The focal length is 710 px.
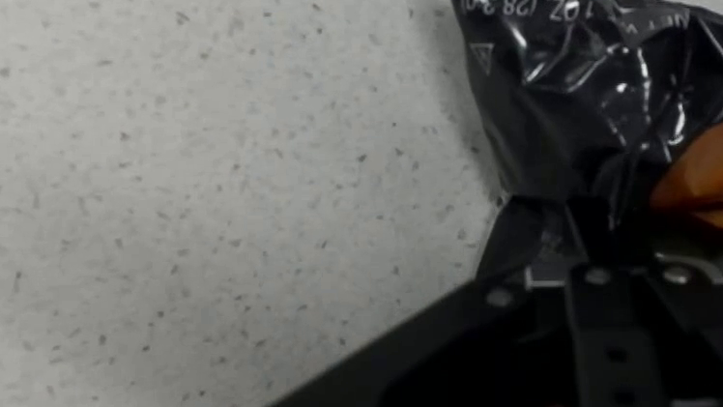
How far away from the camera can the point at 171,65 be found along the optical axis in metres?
0.212

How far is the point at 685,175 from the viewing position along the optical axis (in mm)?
144

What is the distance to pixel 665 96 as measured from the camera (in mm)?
143

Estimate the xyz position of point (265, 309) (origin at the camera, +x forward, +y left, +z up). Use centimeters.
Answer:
(22.5, 2.8, -3.2)

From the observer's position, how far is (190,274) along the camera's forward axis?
0.223 meters

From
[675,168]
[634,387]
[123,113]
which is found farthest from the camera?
[123,113]

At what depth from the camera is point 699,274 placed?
0.120 meters

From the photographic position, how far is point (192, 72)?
212mm

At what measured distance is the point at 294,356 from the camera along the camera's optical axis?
8.95 inches

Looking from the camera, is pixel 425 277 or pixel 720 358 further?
pixel 425 277

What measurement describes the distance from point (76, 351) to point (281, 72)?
104 mm

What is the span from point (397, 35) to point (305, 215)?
6.1cm

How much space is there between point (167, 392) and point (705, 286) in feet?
0.557

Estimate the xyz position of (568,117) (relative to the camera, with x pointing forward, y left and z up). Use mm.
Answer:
(149, -45, 19)

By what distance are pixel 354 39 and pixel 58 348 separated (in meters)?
0.128

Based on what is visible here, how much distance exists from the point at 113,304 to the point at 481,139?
4.75 inches

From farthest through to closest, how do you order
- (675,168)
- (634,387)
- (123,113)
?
(123,113) > (675,168) > (634,387)

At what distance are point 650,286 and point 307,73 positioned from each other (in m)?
0.126

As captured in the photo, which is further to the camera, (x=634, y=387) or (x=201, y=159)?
(x=201, y=159)

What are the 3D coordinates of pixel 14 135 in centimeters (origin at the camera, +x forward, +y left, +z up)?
(21.8, 9.7, 2.0)

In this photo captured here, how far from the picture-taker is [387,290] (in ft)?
0.729

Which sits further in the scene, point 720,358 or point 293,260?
point 293,260

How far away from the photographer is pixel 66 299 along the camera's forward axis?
22.6 centimetres
